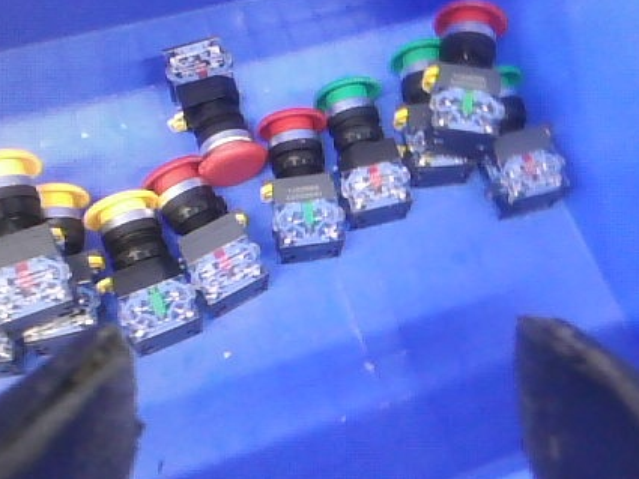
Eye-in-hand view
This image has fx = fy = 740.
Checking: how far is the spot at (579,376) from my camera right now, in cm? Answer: 9.4 cm
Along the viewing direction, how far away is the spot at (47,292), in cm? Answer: 32.2 cm
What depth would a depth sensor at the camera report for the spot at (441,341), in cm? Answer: 37.9 cm
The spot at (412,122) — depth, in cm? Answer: 39.2 cm
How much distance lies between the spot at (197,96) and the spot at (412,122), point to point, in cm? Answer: 11.6 cm
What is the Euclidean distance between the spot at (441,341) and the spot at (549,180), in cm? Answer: 10.1 cm
